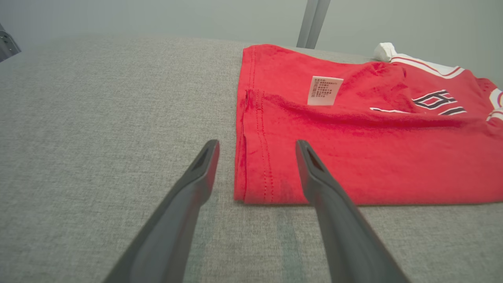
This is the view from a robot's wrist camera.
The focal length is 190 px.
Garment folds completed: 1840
Q: Before I do anything, I need to know how wide the small white label near (325, 90) is. (Unit: cm) Use a full sentence.
A: To fit around the small white label near (325, 90), the fingers should spread 2.6 cm.
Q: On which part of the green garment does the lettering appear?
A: The garment is red, not green.
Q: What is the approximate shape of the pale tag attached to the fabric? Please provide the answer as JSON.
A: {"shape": "rectangular"}
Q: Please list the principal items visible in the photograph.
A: Red garment, pale tag, grey surface, two dark gripper fingers.
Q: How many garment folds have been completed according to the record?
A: According to the record, 1840 garment folds have been completed.
